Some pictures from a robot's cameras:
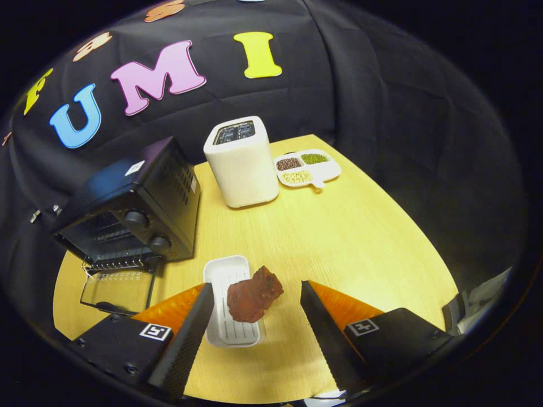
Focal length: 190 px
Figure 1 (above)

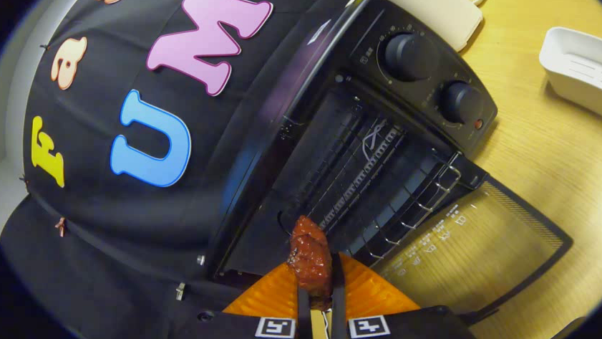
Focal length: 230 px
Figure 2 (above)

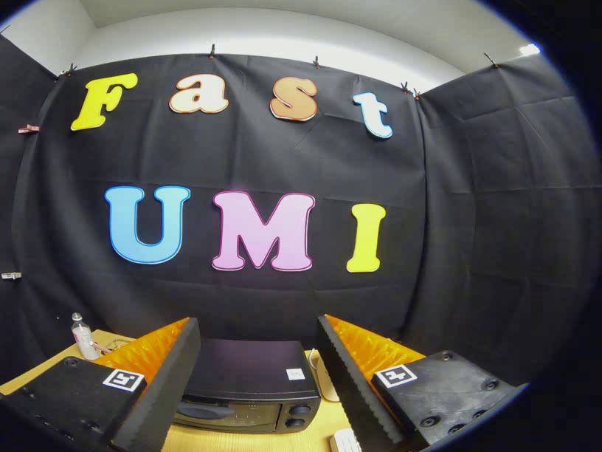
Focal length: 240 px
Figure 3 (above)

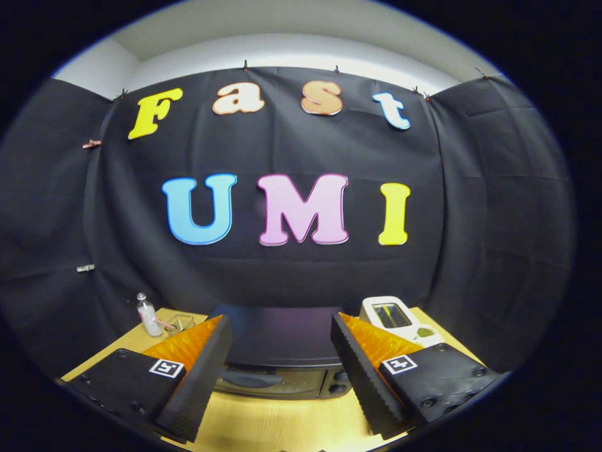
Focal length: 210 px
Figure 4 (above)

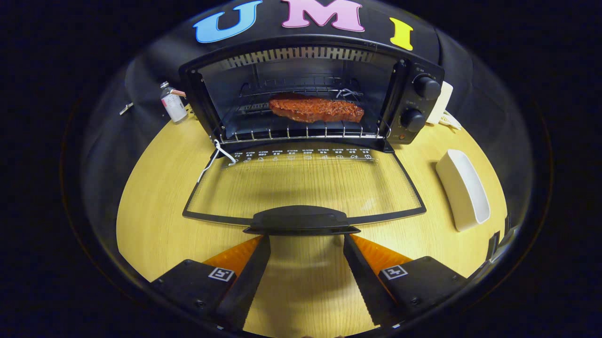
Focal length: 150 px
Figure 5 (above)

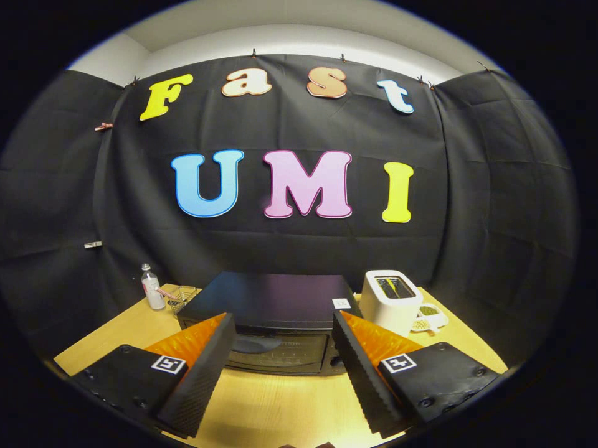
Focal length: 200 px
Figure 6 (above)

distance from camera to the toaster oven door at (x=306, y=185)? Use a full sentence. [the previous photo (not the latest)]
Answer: Measured from the camera, the toaster oven door at (x=306, y=185) is 20.1 centimetres away.
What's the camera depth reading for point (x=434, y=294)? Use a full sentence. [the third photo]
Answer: The camera is separated from point (x=434, y=294) by 98.1 centimetres.
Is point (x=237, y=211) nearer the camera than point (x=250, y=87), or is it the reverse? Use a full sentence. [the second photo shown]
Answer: Of point (x=237, y=211) and point (x=250, y=87), the shallower in depth is point (x=237, y=211).
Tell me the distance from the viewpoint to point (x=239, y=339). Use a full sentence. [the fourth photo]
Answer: Point (x=239, y=339) is at a depth of 32.1 centimetres.
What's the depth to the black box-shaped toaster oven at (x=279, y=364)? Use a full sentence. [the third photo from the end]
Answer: The camera sees the black box-shaped toaster oven at (x=279, y=364) at a depth of 25.3 centimetres.
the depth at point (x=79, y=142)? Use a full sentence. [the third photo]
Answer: From where the picture was taken, point (x=79, y=142) is about 59.6 centimetres away.
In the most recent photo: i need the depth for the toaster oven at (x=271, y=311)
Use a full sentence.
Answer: The toaster oven at (x=271, y=311) lies at roughly 31.1 centimetres from the camera.
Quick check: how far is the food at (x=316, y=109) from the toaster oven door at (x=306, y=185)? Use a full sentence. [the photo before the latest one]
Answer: The distance separating the food at (x=316, y=109) and the toaster oven door at (x=306, y=185) is roughly 11.1 centimetres.
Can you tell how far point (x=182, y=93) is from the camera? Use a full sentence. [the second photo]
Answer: The estimated depth of point (x=182, y=93) from the camera is 61.0 centimetres.
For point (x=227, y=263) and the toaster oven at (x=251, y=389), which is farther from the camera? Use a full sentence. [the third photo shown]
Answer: Comparing how far point (x=227, y=263) and the toaster oven at (x=251, y=389) are from the camera, the farther is point (x=227, y=263).
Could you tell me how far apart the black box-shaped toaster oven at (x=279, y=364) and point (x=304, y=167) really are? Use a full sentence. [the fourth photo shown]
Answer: As the crow flies, the black box-shaped toaster oven at (x=279, y=364) to point (x=304, y=167) is 74.8 centimetres.
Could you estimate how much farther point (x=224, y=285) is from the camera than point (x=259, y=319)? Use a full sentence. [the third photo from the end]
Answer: The extra depth of point (x=224, y=285) over point (x=259, y=319) is 35.0 centimetres.
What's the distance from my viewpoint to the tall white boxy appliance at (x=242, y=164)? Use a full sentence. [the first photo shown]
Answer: The range from the camera to the tall white boxy appliance at (x=242, y=164) is 32.3 centimetres.
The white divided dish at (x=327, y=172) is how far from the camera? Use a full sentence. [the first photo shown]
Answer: From the lens, the white divided dish at (x=327, y=172) is about 40.6 centimetres away.
